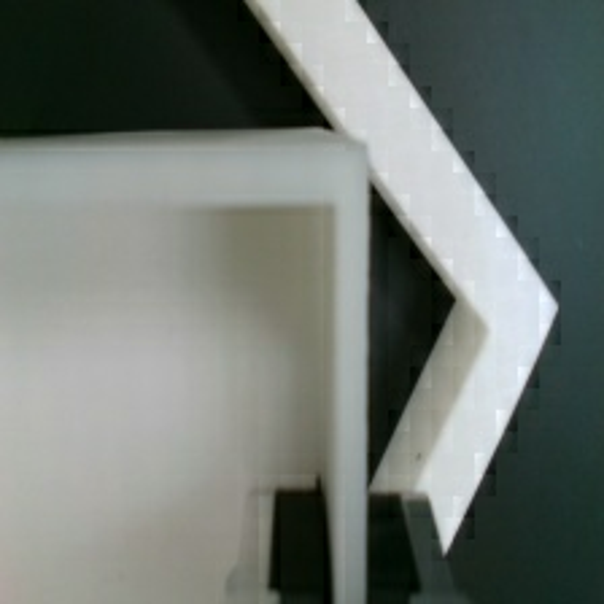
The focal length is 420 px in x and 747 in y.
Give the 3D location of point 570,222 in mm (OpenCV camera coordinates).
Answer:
(116, -19, 188)

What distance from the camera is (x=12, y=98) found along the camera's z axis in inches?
6.44

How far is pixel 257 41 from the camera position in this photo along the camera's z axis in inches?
6.64

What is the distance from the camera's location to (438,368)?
18.2 centimetres

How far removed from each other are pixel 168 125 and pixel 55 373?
0.069 m

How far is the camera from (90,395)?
0.129 m

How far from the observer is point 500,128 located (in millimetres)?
180

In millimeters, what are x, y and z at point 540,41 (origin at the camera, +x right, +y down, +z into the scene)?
(97, -60, 177)

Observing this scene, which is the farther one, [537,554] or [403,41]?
[537,554]

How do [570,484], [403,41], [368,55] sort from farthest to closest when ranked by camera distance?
1. [570,484]
2. [403,41]
3. [368,55]

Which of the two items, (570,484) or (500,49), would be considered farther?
(570,484)

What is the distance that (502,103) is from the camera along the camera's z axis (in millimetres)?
179

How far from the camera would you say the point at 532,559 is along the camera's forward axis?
20.7 cm

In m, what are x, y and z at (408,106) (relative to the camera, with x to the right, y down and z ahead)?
(0.036, -0.038, 0.150)

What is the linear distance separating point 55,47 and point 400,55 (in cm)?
13.4

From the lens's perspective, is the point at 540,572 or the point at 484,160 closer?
the point at 484,160

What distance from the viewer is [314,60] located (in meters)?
0.146

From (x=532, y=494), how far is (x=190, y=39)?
0.192 m

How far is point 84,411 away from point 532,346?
0.515 ft

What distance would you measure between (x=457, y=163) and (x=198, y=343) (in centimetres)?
9.7

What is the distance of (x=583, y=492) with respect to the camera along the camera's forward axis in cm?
20.6

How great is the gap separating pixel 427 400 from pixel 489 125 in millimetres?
70

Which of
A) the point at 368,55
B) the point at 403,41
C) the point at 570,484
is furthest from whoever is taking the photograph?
the point at 570,484
